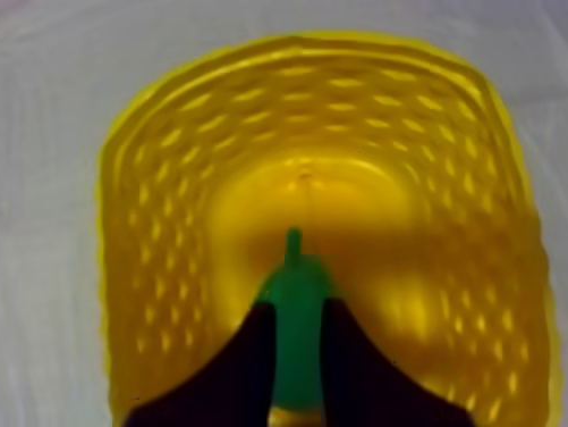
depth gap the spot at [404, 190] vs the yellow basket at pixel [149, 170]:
59 mm
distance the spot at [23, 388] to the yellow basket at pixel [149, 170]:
188 mm
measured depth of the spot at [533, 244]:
165 mm
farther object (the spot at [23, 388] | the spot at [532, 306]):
the spot at [23, 388]
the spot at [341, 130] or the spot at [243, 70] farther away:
the spot at [341, 130]
